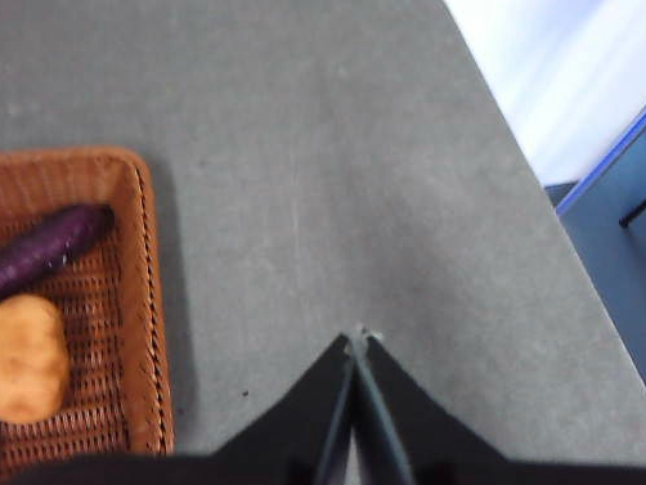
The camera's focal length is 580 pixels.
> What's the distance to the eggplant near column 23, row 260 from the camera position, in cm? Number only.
46
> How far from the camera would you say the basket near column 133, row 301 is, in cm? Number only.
48
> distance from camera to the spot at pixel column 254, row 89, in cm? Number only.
67
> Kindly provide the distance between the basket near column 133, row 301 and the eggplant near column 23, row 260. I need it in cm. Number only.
9
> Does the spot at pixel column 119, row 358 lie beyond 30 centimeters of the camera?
Yes.
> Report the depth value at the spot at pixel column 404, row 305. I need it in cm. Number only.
56
